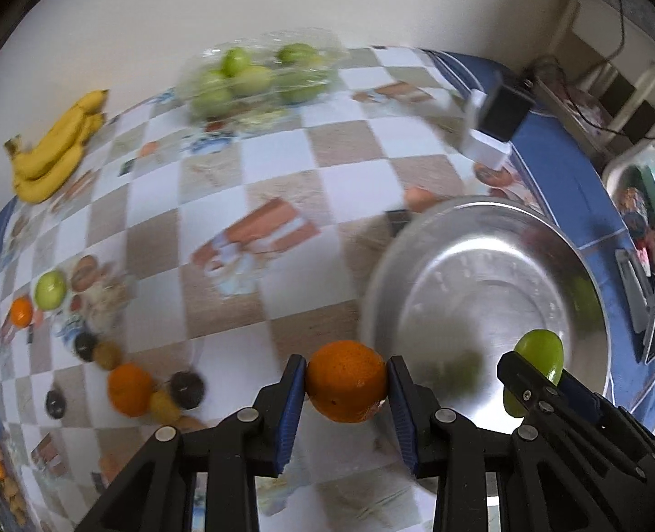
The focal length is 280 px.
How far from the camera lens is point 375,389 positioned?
107 millimetres

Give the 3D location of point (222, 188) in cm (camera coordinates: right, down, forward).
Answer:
(-9.8, -7.3, 24.0)

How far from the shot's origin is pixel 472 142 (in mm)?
238

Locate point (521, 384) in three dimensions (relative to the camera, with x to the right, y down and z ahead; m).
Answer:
(0.099, 0.059, 0.108)

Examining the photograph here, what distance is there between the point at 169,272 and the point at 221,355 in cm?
8.6

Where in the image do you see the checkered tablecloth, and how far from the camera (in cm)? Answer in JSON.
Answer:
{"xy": [274, 159], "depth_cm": 25.1}

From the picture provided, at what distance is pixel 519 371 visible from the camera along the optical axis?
11.4 cm

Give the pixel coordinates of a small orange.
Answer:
(21,310)

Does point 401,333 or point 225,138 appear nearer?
point 401,333

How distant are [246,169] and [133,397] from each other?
0.713 feet

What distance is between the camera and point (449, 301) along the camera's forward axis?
20.0cm

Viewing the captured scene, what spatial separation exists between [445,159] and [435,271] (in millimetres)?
129

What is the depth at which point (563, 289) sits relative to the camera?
19.3cm

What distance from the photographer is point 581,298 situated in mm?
178

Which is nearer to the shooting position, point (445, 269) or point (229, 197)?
point (445, 269)

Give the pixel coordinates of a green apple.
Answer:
(51, 289)

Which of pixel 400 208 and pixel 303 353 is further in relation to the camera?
pixel 400 208

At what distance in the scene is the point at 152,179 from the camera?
249 millimetres

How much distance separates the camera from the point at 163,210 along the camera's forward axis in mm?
234

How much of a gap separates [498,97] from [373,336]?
23.8 centimetres
